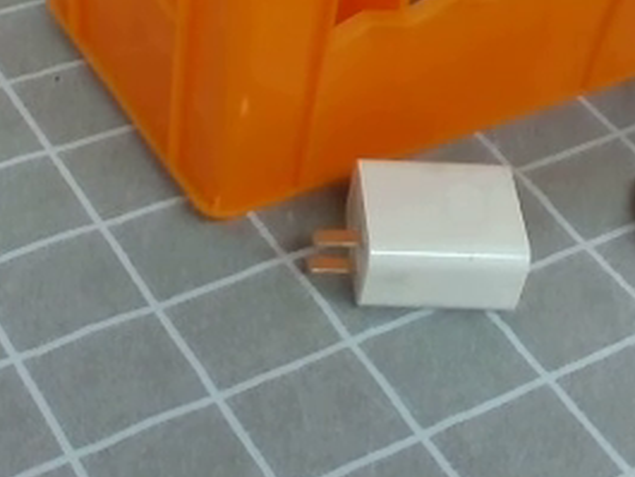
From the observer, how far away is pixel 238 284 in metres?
0.480

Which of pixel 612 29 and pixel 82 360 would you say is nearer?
pixel 82 360

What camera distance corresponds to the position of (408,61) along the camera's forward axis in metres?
0.496

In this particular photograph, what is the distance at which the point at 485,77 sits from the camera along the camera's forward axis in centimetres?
52.8

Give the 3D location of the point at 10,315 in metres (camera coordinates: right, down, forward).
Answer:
(-0.098, 0.025, 0.458)

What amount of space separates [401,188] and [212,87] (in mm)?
72

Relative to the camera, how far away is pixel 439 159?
21.09 inches

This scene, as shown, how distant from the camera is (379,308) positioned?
48.0cm

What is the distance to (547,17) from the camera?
0.524 meters

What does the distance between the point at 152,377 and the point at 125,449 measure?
0.028 m

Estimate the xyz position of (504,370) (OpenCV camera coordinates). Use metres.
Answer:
(0.060, 0.042, 0.469)

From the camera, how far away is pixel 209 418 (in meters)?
0.441

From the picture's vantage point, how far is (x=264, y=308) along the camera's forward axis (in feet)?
1.554

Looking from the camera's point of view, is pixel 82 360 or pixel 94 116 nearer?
pixel 82 360

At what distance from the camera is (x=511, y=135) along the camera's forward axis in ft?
1.801

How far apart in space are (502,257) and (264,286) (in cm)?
7.8

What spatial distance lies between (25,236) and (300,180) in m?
0.098

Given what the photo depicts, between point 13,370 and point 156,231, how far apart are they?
76 mm

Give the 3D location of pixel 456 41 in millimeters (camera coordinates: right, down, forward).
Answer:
(48, -68, 503)

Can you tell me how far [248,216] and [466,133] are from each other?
0.317ft
